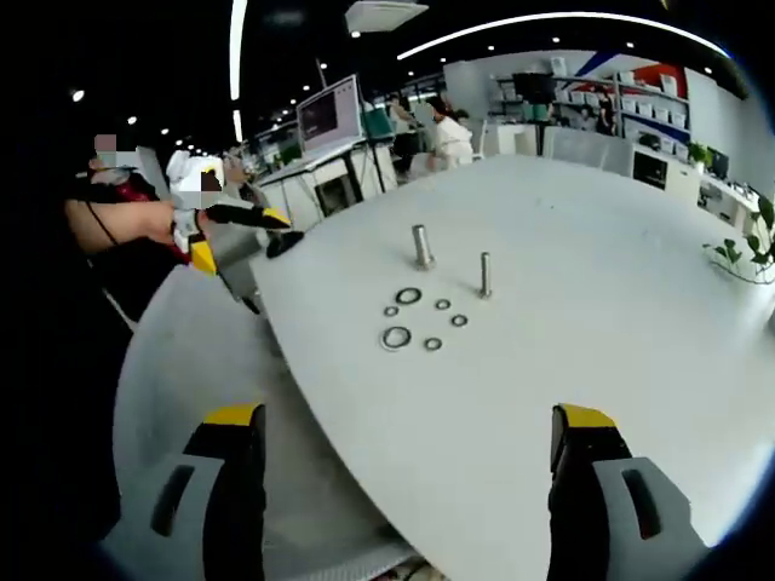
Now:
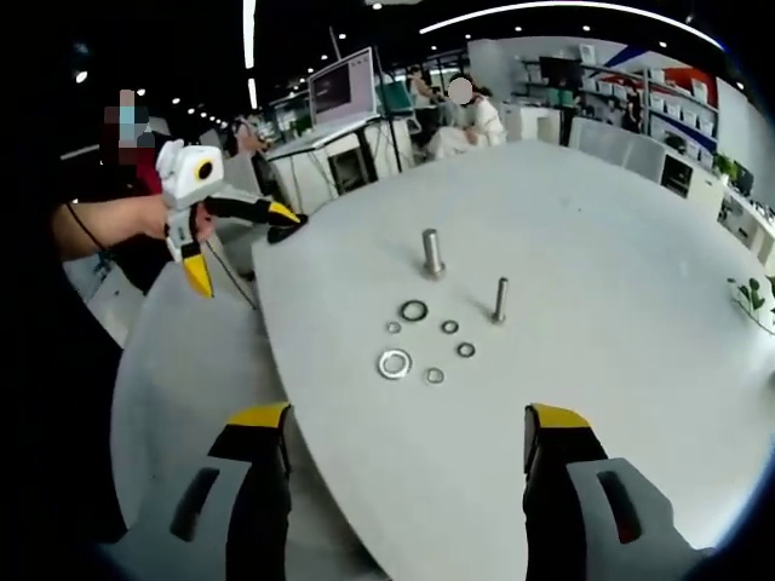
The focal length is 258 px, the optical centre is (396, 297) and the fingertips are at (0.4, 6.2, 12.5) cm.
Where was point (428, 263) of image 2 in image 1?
[418, 258]
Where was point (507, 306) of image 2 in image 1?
[492, 281]
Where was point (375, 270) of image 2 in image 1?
[372, 269]
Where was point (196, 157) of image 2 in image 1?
[202, 165]
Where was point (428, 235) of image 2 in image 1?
[416, 229]
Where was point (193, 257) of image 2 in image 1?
[200, 242]
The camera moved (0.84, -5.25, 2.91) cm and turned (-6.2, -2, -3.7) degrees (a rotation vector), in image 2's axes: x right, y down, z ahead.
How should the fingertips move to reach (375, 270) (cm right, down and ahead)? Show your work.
In image 1: (372, 269)
Lens distortion: small
Without the rotation = (372, 269) rotated by (6.2, 2, 3.7) degrees = (384, 239)
Shift in y = 239 - 270 = -31 px
Pixels from centre = 239 - 297 = -58 px
Depth = (focal length × move down - pixels from centre × move ahead) / shift = (258 × (-5.25) - (-58) × 2.91) / (-31) = (-1354.5 - (-168.78)) / (-31) = -1185.72 / (-31) = 38.2 cm
Right of the camera = (x - centre x) × depth / focal length = (375 - 396) × 38.2 / 258 = -3.1 cm
Down from the camera = (y - centre y) × depth / focal length = (270 - 297) × 38.2 / 258 = -4.0 cm
From the fingertips = (right, down, depth) - fingertips = (-3.1, -4.0, 38.2) - (0.4, 6.2, 12.5) = (-3.5, -10.2, 25.7) cm
Would the fingertips close on that exact spot? no
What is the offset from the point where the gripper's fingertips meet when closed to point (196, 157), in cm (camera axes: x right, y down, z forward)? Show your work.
In image 1: (202, 165)
Lens distortion: too large to triangulate
Depth by eye ≈ 15.5 cm
Right of the camera ≈ -18.2 cm
Down from the camera ≈ -12.7 cm
From the fingertips = (right, down, depth) - fingertips = (-18.2, -12.7, 15.5) - (0.4, 6.2, 12.5) = (-18.6, -18.9, 3.0) cm
Would the fingertips close on that exact spot? no
